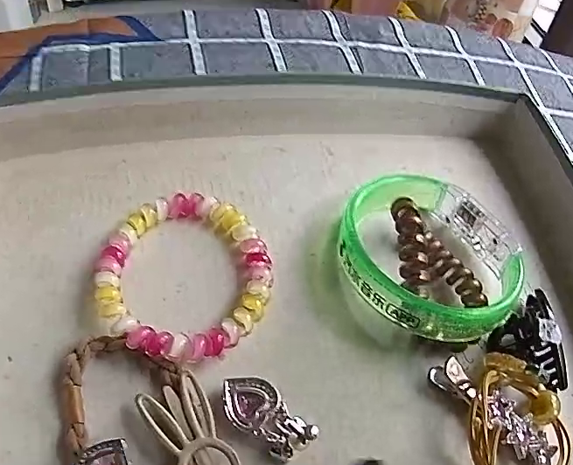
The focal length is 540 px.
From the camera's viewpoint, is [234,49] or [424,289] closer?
[424,289]

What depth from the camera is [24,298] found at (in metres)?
0.182

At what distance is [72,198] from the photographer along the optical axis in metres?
0.212

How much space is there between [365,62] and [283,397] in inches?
8.01

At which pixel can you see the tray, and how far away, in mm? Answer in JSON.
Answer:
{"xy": [154, 134], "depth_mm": 234}

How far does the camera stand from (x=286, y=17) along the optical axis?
1.027ft

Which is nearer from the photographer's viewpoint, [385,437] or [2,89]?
[385,437]

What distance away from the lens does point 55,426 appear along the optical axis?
15.7 centimetres

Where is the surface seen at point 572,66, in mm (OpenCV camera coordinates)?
(226, -133, 364)

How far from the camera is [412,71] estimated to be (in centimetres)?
30.8

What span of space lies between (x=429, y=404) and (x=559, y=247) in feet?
0.373

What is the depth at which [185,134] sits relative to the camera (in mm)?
238

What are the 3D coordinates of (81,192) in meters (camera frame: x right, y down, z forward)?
(-0.084, -0.018, 0.215)

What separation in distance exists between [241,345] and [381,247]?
0.075 m

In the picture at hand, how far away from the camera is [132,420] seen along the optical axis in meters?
0.163

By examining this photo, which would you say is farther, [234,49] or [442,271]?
[234,49]

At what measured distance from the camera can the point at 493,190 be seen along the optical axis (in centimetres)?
25.9

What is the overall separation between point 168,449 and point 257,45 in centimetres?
22.1
